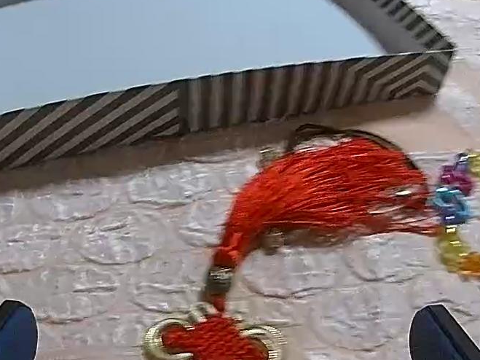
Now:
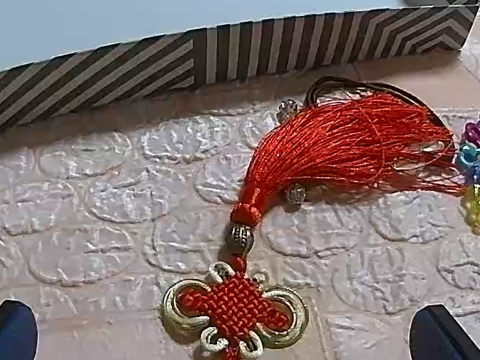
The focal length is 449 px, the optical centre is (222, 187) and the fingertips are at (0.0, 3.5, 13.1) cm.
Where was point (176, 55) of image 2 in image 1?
[162, 104]
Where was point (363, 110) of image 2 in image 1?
[340, 156]
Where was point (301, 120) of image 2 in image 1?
[281, 166]
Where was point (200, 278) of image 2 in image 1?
[182, 317]
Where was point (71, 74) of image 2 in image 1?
[61, 120]
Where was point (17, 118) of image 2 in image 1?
[9, 161]
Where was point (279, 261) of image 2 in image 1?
[257, 301]
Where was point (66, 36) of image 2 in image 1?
[57, 82]
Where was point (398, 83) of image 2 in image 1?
[375, 129]
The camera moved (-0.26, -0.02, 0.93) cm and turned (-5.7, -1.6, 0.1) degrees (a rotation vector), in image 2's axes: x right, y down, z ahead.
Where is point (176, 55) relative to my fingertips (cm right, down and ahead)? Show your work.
In image 1: (162, 104)
Lens distortion: small
Without the rotation = (162, 104) rotated by (5.7, 1.6, -0.1) degrees = (173, 57)
Parallax in x = 173 - 176 = -3 px, too small to triangulate
Depth by eye ≈ 20.3 cm
Right of the camera ≈ -2.1 cm
Down from the camera ≈ -6.2 cm
Offset = (right, down, depth) - fingertips = (-2.1, -6.2, 20.3) - (0.0, 3.5, 13.1) = (-2.1, -9.7, 7.2) cm
Would the fingertips close on that exact spot? no
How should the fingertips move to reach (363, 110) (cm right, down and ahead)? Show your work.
In image 1: (340, 156)
Lens distortion: small
Without the rotation = (340, 156) rotated by (5.7, 1.6, -0.1) degrees = (355, 110)
Parallax in x = 355 - 363 = -8 px, too small to triangulate
Depth by eye ≈ 19.9 cm
Right of the camera ≈ 6.5 cm
Down from the camera ≈ -3.6 cm
Offset = (right, down, depth) - fingertips = (6.5, -3.6, 19.9) - (0.0, 3.5, 13.1) = (6.5, -7.1, 6.8) cm
Would the fingertips close on that exact spot? no
